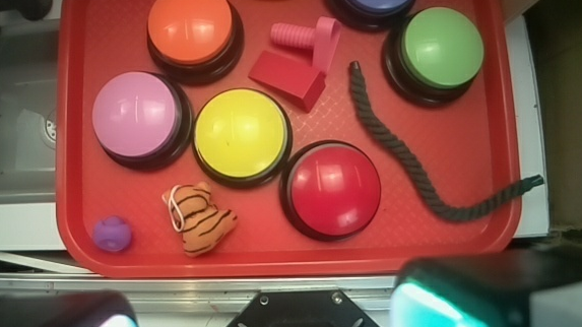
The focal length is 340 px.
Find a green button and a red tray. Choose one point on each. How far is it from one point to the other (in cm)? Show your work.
Green button: pixel (443, 43), depth: about 25.8 cm
Red tray: pixel (463, 141), depth: about 30.2 cm
Difference across the image: about 8.3 cm
Depth difference = 30.2 - 25.8 = 4.4 cm
Distance = sqrt(difference across the image^2 + depth difference^2) = sqrt(8.3^2 + 4.4^2) = 9.4 cm
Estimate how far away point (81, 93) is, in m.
0.291
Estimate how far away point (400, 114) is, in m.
0.300
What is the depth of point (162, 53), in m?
0.266
